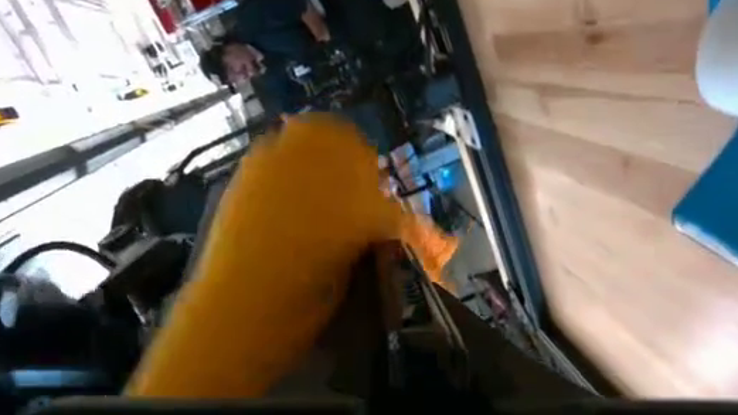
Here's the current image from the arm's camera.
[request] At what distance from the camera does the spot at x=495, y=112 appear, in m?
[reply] I'd say 0.522 m.
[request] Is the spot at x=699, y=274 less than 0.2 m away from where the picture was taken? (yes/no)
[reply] no
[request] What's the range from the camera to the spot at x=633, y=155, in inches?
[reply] It's 12.5 in away.
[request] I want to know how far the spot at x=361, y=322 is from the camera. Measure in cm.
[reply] Its depth is about 8.1 cm.
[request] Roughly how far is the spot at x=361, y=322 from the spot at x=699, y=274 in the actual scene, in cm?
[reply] I'd say 31.0 cm.
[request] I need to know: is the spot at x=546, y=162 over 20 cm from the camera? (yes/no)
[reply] yes
